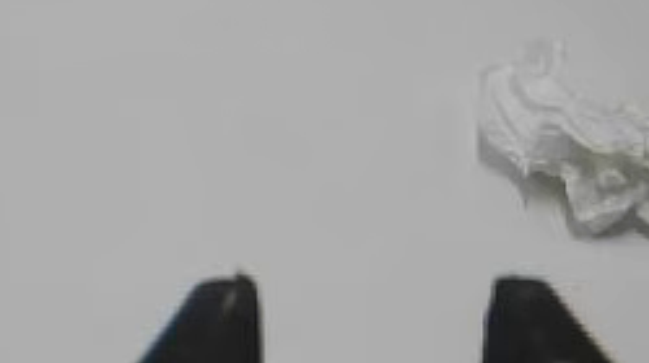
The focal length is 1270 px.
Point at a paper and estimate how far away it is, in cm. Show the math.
Location: (629, 164)
Endpoints: (579, 227), (644, 114)
Size in pixels = √((644 - 579)² + (227 - 114)²) = 130 px
True size ≈ 4.1 cm
Distance from the camera = focal length · true size / size in pixels = 1270 · 4.1 / 130 = 40.1 cm
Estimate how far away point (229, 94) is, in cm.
43.7
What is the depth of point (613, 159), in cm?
39.2
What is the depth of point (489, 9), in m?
0.473
